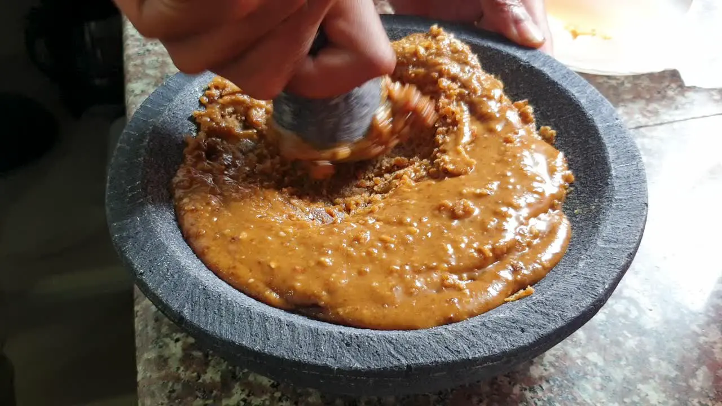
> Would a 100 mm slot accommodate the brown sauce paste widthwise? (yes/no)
No.
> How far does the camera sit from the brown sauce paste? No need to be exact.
476 mm.
